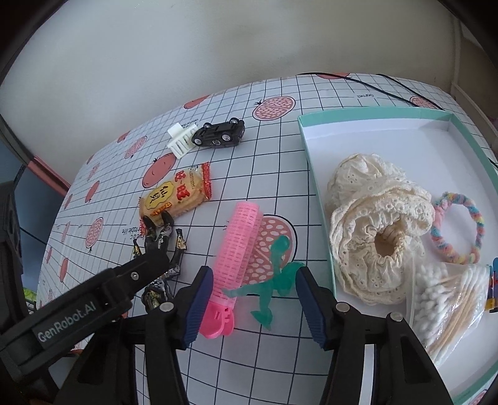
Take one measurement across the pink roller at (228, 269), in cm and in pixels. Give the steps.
Real size ~ 2.3 cm
Edges: (213, 266), (244, 274)
Apparent size = sqrt((244 - 213)**2 + (274 - 266)**2) = 32 px
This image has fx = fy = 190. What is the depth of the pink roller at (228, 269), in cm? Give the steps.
Depth = focal length * real size / apparent size = 190 * 2.3 / 32 = 13.7 cm
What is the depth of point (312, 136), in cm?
18.9
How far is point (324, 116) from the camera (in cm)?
16.9
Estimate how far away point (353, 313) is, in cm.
6.4
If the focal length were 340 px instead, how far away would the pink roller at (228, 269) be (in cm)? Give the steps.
Depth = focal length * real size / apparent size = 340 * 2.3 / 32 = 24.4 cm
